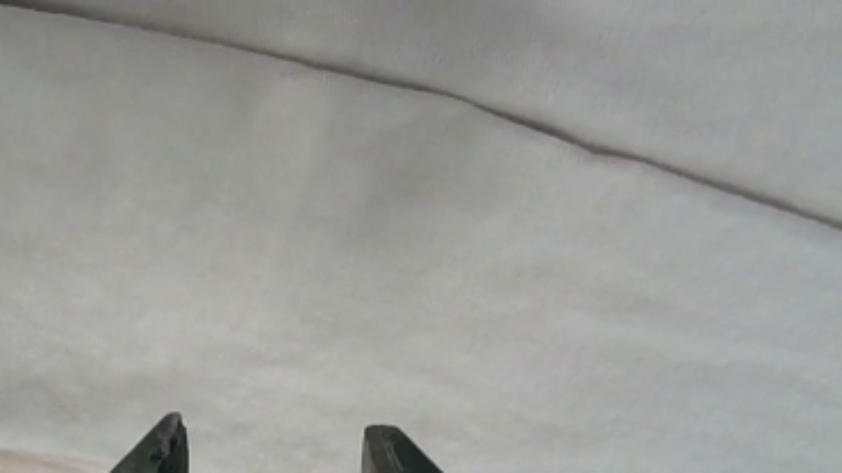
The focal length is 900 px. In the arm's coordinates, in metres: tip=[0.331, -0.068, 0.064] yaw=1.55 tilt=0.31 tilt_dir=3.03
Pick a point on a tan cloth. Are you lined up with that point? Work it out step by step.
Tan cloth: pixel (322, 235)
Where the gripper would land: (274, 284)
Gap right in the image ~ 0.010 m
Gap up in the image ~ 0.012 m
Image right, in the arm's axes = (cos(yaw), sin(yaw)) = (cos(1.55), sin(1.55)) = (0.021, 1.000)
Image up, in the arm's axes = (-sin(yaw), cos(yaw)) = (-1.000, 0.021)
Move = gap right * image right + gap up * image up = 0.010 * (0.021, 1.000) + 0.012 * (-1.000, 0.021) = (-0.012, 0.010) m
Target = tip + move = (0.331, -0.068) + (-0.012, 0.010) = (0.319, -0.058) m
Distance to move = sqrt((-0.012)**2 + 0.010**2) = 0.016 m
Lined up (within 0.02 m)? 0.016 < 0.02, so yes
